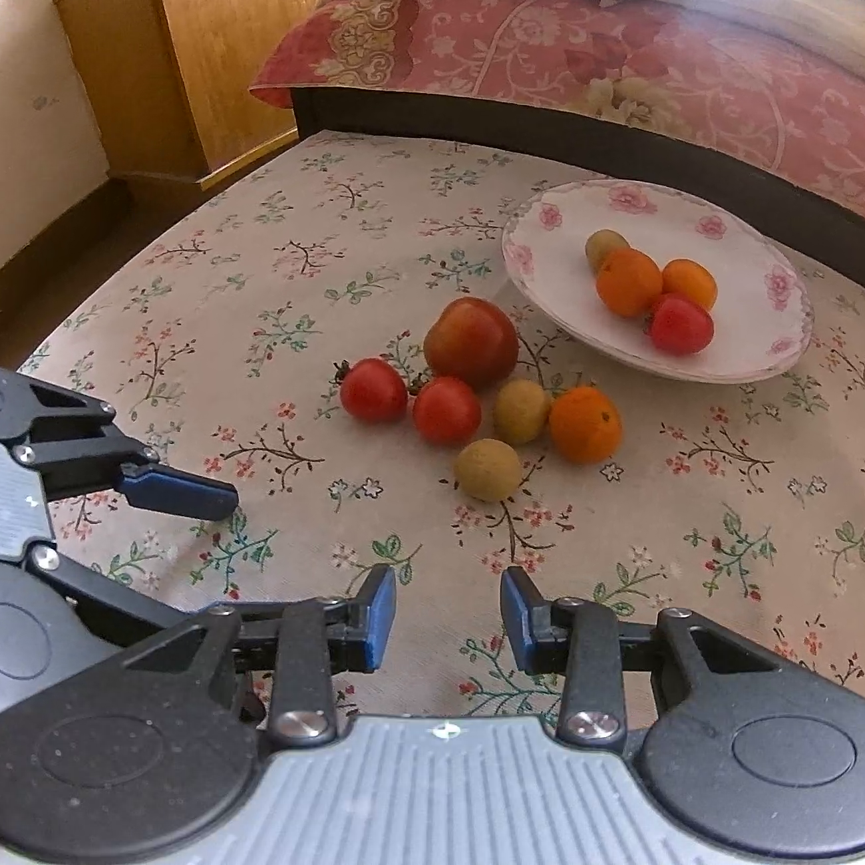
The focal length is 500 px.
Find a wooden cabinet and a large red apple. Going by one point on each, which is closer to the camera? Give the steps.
Wooden cabinet: pixel (174, 80), depth ≈ 53.3 cm
Large red apple: pixel (472, 341), depth ≈ 21.5 cm
Depths: 21.5 < 53.3
Answer: large red apple
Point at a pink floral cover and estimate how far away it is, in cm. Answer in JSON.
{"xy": [707, 87], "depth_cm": 24.6}
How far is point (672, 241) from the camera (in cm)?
28.2
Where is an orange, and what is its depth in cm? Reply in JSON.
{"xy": [585, 424], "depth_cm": 19.7}
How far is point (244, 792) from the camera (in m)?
0.039
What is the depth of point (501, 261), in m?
0.291
